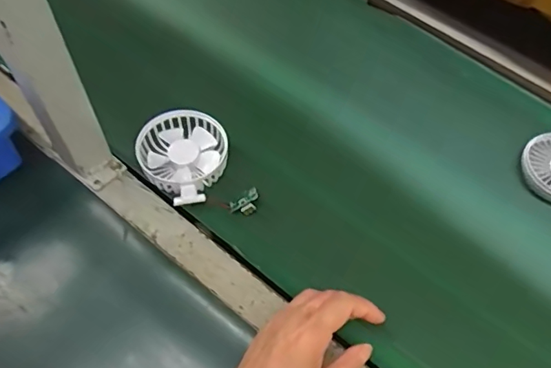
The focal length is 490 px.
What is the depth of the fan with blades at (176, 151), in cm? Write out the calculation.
Opposite edges: (181, 109), (181, 206)
True size ≈ 9.8 cm
Apparent size = 206 - 109 = 97 px
Depth = focal length · true size / apparent size = 490 · 9.8 / 97 = 49.5 cm
